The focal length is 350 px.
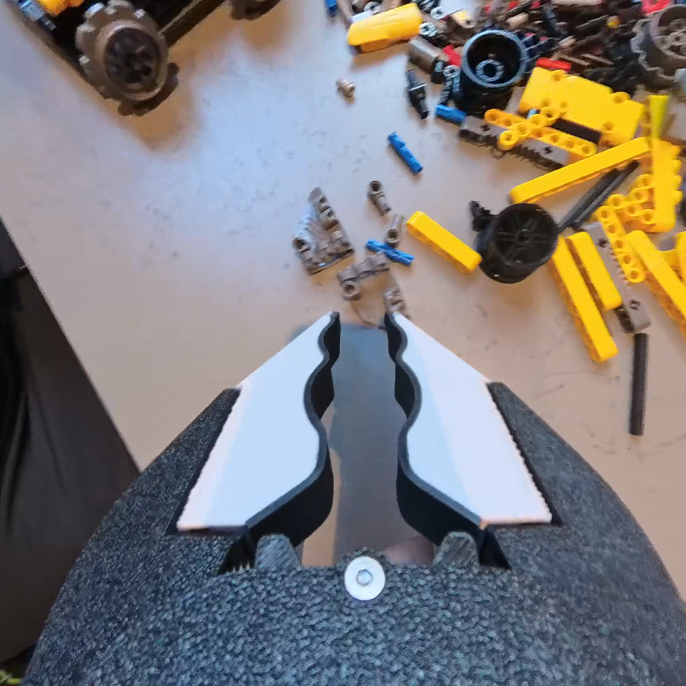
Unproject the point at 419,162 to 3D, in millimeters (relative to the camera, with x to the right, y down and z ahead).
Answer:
(40, -93, 181)

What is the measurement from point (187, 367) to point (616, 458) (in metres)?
0.20

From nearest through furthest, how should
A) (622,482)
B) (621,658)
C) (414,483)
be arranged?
(621,658)
(414,483)
(622,482)

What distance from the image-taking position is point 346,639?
0.146ft

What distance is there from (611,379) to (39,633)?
1.279ft

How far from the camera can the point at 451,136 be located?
0.18m

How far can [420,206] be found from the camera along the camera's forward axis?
0.582 feet

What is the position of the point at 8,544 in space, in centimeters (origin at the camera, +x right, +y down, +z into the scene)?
(-21.9, 13.3, 24.5)

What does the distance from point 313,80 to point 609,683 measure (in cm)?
24.2

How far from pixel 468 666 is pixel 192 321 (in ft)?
0.56

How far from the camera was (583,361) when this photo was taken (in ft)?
0.52

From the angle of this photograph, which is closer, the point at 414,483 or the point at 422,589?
the point at 422,589

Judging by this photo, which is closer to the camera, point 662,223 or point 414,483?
point 414,483

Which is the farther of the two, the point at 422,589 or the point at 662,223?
the point at 662,223

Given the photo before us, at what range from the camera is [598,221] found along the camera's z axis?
16.1 centimetres

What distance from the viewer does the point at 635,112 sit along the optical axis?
167mm

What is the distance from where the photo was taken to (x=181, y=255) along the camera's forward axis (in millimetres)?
184

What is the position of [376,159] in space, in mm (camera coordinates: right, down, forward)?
(18, -94, 183)

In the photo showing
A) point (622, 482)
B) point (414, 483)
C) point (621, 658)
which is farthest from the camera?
point (622, 482)

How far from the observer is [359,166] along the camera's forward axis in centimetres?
18.4

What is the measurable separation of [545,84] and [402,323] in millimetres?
154

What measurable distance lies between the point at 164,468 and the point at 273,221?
0.14m

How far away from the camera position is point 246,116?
0.19m
